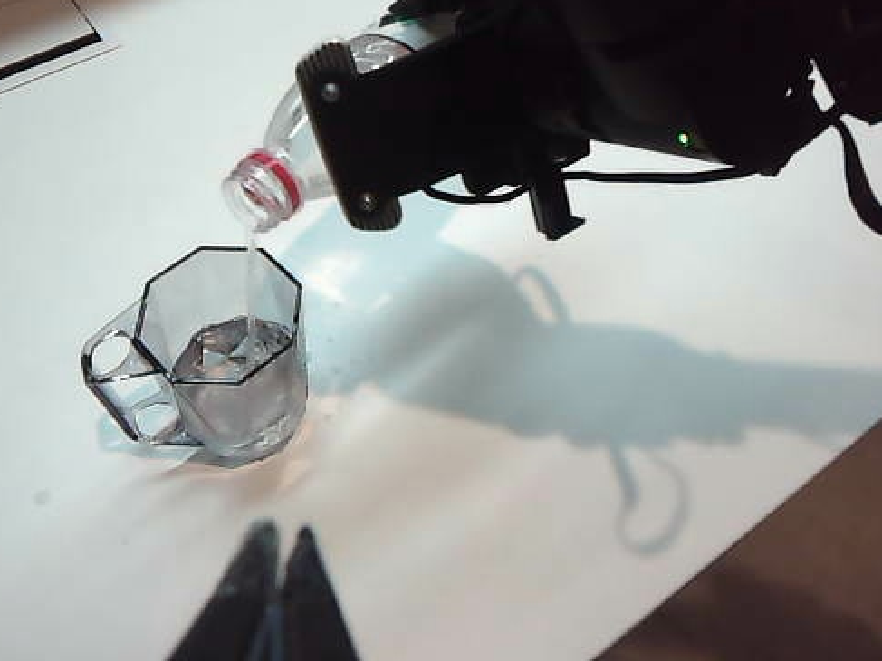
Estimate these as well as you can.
Question: if the hand moves 0.4 m straight ahead, does it still fall short of the bottle at (270, 182)
(yes/no)
Answer: no

Question: The bottle at (270, 182) on the left side of the tool? (yes/no)
Answer: yes

